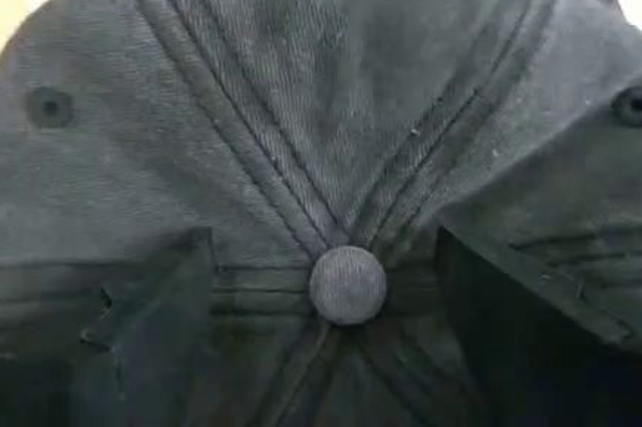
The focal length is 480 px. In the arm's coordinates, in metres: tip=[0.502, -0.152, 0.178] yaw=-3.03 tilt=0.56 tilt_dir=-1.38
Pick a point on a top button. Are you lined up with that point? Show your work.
Top button: at (348, 282)
Where the gripper would land: (331, 242)
Offset right in the image: about 0.003 m
Offset up in the image: about -0.008 m
Image right, in the arm's axes = (cos(yaw), sin(yaw)) = (cos(-3.03), sin(-3.03)) = (-0.994, -0.111)
Image up, in the arm's axes = (-sin(yaw), cos(yaw)) = (0.111, -0.994)
Move = offset right * image right + offset up * image up = 0.003 * (-0.994, -0.111) + (-0.008) * (0.111, -0.994) = (-0.004, 0.008) m
New position = tip + move = (0.502, -0.152) + (-0.004, 0.008) = (0.498, -0.144) m
Distance to move = sqrt((-0.004)^2 + 0.008^2) = 0.009 m
Lined up (within 0.02 m)? 0.009 < 0.02, so yes
